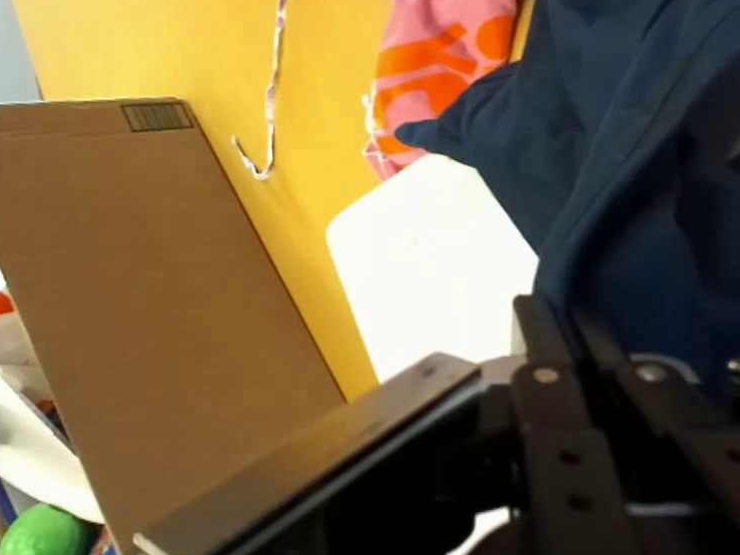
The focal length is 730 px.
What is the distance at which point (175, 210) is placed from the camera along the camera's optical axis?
787 mm

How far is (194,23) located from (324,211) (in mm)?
290

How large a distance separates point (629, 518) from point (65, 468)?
26.89 inches

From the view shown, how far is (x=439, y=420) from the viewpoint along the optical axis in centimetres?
11.4

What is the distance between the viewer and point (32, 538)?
0.735 meters

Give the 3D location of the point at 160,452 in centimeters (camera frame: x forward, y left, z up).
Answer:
(65.6, 17.9, -15.1)

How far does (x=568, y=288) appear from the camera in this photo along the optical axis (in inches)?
6.44

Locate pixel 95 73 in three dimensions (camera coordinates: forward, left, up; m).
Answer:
(1.062, 0.381, 0.286)

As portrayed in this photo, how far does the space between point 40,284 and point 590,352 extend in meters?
0.626

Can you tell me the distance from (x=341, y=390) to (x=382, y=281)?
34.6 centimetres

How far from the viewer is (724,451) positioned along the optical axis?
100 mm

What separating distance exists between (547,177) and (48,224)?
52.7 centimetres

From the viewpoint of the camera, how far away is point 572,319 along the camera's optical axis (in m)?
0.152

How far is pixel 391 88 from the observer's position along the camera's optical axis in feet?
1.788

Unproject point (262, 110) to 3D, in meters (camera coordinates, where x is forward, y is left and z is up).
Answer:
(0.783, 0.111, 0.176)

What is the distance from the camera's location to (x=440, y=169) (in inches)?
16.32

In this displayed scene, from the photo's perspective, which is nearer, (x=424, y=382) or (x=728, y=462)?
(x=728, y=462)

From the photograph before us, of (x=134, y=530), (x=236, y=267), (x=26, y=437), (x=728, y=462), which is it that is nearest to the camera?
(x=728, y=462)

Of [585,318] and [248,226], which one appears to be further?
[248,226]

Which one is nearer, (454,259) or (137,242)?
(454,259)

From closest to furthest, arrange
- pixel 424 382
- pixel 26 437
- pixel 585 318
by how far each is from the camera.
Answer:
pixel 424 382 < pixel 585 318 < pixel 26 437

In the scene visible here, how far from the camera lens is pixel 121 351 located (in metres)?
0.682

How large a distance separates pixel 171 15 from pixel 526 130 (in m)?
0.669
